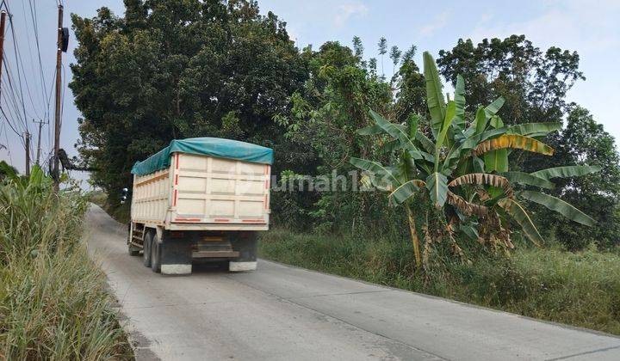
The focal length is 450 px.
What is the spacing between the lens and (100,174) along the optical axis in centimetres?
3722

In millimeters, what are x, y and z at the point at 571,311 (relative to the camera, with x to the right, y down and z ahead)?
(4153, 2087, 7113)

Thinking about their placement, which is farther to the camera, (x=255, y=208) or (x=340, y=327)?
(x=255, y=208)

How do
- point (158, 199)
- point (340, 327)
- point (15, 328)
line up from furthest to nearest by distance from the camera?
point (158, 199) → point (340, 327) → point (15, 328)

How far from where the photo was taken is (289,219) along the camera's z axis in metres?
19.2

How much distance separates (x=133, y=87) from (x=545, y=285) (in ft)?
60.7

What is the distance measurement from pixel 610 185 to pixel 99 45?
24.9 meters

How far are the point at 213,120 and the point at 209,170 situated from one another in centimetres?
1178

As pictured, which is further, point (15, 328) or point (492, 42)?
point (492, 42)

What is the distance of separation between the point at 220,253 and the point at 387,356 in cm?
651

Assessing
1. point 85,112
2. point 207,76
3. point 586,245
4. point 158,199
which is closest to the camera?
point 158,199

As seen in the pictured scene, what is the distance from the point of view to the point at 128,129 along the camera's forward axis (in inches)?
907

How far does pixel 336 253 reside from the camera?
12922mm

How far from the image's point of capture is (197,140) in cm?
1056

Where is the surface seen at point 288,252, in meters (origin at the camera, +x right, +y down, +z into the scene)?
(-0.71, 2.43, 15.12)

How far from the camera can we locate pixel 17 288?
187 inches

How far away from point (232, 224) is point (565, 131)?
16.1m

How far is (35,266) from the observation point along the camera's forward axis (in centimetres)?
527

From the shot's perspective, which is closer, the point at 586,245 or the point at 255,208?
the point at 255,208

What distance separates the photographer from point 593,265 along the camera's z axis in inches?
313

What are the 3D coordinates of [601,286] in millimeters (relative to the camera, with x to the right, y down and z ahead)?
(4729, 1725, 7262)

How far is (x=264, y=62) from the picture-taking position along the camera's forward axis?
2045cm

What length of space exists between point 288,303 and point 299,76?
1517cm
